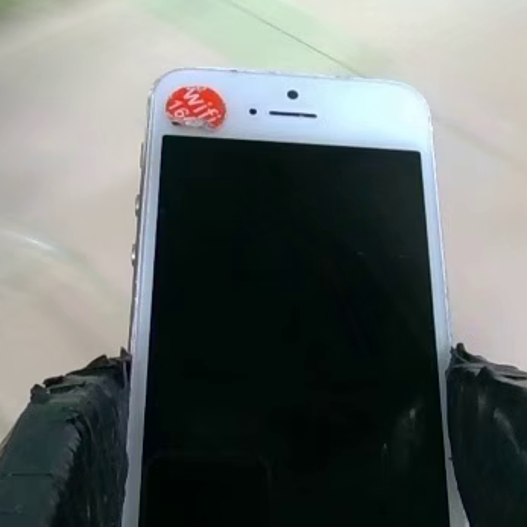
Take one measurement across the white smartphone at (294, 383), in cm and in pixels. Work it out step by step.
Physical span ≈ 5.1 cm
Opposite edges: (132, 383), (444, 383)
Span in pixels = 444 − 132 = 312 px
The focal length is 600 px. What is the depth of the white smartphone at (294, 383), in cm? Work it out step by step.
Distance = focal length × physical span / span in pixels = 600 × 5.1 / 312 = 9.8 cm
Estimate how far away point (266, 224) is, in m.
0.108
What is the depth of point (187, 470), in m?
0.091
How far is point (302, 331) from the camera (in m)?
0.100
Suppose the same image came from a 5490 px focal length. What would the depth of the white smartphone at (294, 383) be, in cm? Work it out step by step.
Distance = focal length × physical span / span in pixels = 5490 × 5.1 / 312 = 89.7 cm
